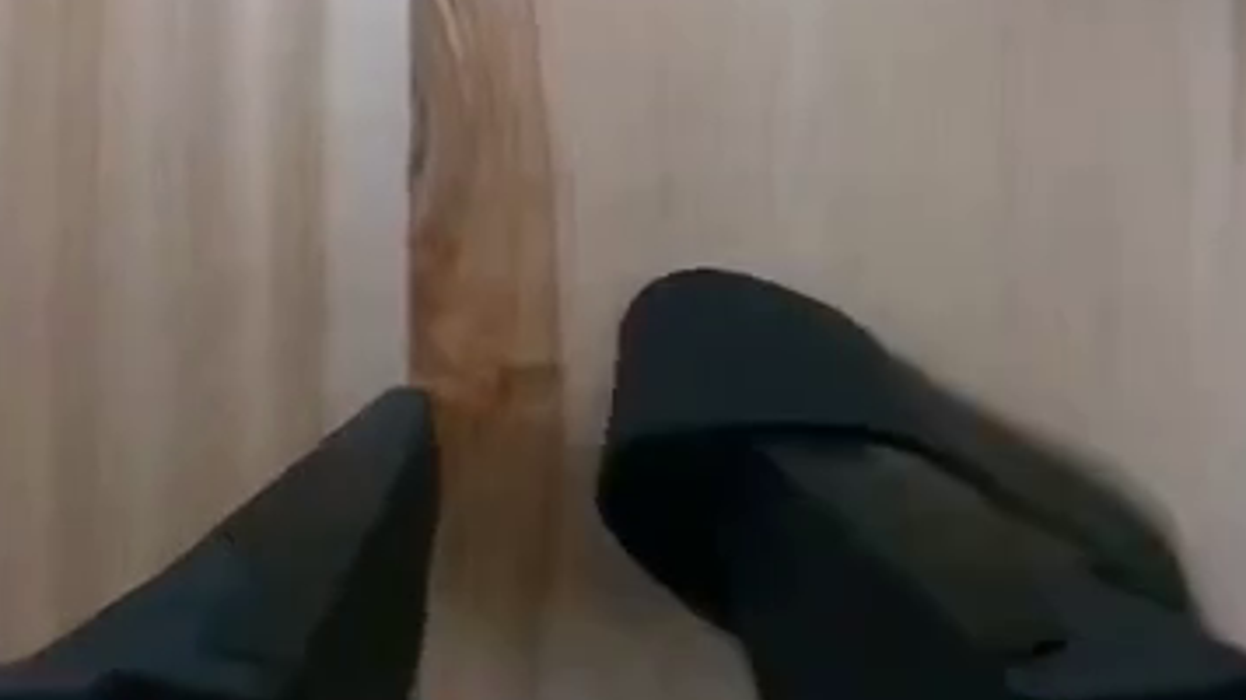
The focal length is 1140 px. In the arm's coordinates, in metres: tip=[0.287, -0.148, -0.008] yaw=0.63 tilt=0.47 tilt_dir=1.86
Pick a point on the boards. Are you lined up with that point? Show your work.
Boards: pixel (509, 477)
Spot straight below the gripper: (584, 441)
Gap right in the picture ≈ -0.007 m
Gap up in the picture ≈ -0.003 m
Picture right, in the arm's axes = (cos(yaw), sin(yaw)) = (cos(0.63), sin(0.63)) = (0.808, 0.589)
Picture up, in the arm's axes = (-sin(yaw), cos(yaw)) = (-0.589, 0.808)
Move = gap right * picture right + gap up * picture up = -0.007 * (0.808, 0.589) + (-0.003) * (-0.589, 0.808) = (-0.004, -0.007) m
Goal = tip + move = (0.287, -0.148) + (-0.004, -0.007) = (0.283, -0.155) m
Distance to move = sqrt((-0.004)^2 + (-0.007)^2) = 0.008 m
Lined up (within 0.02 m)? 0.008 < 0.02, so yes
